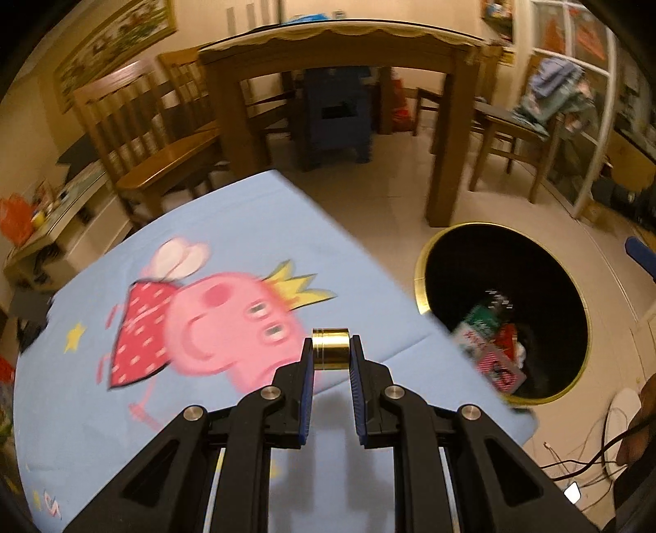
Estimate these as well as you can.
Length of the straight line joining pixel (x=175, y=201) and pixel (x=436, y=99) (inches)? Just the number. 69.1
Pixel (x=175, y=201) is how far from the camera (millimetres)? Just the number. 1283
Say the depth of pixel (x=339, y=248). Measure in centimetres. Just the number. 23.7
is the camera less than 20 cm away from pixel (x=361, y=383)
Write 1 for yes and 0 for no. 1
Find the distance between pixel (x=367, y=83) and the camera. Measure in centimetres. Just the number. 122.6
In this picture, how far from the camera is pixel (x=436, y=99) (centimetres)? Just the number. 117.4
